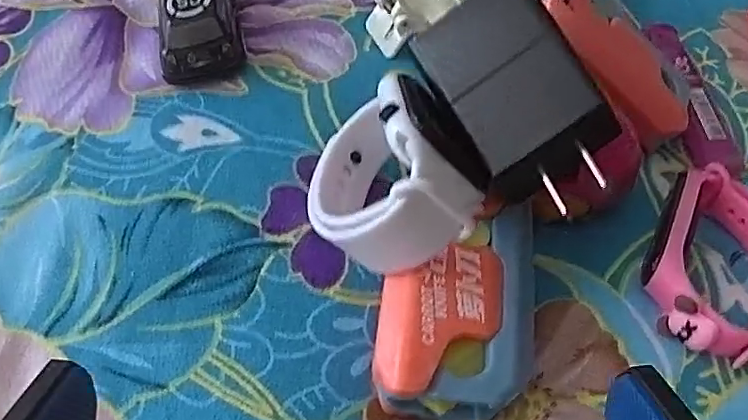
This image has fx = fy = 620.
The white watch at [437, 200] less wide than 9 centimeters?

Yes

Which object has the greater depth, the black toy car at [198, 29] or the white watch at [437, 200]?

The black toy car

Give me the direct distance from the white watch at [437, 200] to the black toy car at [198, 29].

12.5 centimeters

